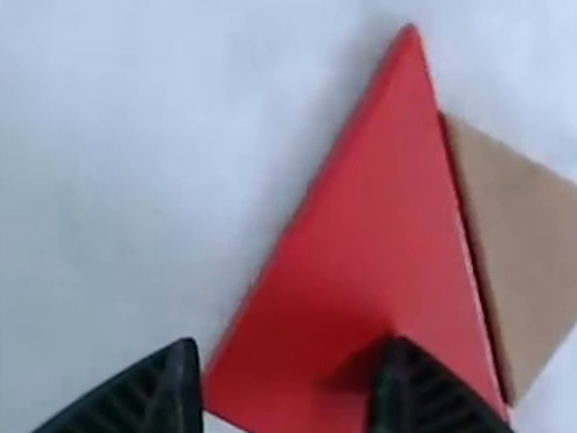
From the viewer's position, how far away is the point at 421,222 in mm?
137

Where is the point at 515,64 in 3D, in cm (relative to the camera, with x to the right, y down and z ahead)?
(3.8, -2.6, 13.9)

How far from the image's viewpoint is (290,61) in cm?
13.7

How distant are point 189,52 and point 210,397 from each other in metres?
0.06

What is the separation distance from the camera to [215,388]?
144 mm

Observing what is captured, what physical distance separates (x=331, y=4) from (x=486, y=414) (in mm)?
71

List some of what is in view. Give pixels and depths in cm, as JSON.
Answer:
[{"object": "red triangle", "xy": [363, 264], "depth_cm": 13.6}]

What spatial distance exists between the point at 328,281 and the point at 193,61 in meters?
0.04

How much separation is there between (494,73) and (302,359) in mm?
60

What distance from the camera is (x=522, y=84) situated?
0.459ft

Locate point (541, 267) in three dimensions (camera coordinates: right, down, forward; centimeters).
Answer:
(4.4, 0.9, 14.3)

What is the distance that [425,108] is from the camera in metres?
0.13

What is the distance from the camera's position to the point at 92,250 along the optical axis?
14.3cm

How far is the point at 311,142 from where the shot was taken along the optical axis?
141 millimetres

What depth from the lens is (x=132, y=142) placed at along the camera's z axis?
0.14 meters
